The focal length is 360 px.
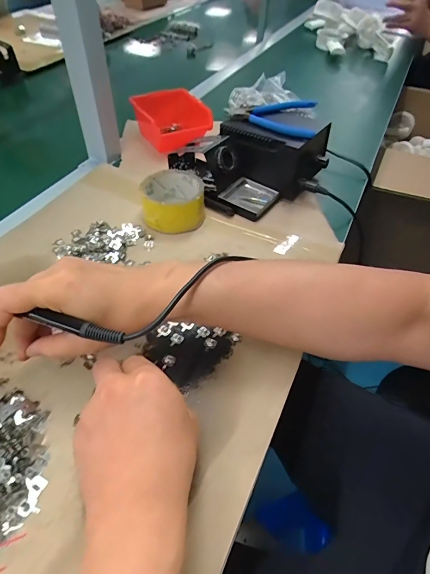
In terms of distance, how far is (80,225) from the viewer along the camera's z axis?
1.610 feet

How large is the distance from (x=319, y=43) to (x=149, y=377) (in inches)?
49.03

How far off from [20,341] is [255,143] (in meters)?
0.40

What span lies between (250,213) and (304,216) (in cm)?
8.5

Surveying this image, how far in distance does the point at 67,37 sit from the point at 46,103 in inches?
39.96

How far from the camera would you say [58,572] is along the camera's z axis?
0.25 metres

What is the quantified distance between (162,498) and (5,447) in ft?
0.50

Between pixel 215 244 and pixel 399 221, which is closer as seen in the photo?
pixel 215 244

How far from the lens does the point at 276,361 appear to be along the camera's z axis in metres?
0.36

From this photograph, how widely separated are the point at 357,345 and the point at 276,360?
0.08 meters

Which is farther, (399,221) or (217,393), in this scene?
(399,221)

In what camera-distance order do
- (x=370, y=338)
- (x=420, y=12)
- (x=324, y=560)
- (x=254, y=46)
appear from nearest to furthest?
(x=370, y=338) < (x=324, y=560) < (x=420, y=12) < (x=254, y=46)

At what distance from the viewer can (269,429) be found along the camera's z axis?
31.6cm

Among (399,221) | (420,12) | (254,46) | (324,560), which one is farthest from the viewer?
(254,46)

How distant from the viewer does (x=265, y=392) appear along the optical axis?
0.34 meters

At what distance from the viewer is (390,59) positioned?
1.13 metres

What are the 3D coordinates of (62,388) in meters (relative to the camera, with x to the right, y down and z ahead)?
(-0.145, 0.096, 0.338)

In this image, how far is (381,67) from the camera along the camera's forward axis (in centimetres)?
112.3

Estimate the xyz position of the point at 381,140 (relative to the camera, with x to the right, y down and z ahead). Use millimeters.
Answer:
(563, -493, 1207)

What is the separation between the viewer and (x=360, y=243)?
0.59m

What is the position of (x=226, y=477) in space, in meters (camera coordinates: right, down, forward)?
(0.009, 0.153, 0.286)

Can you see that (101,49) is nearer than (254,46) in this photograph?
Yes

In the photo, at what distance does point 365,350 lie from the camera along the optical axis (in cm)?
32.9
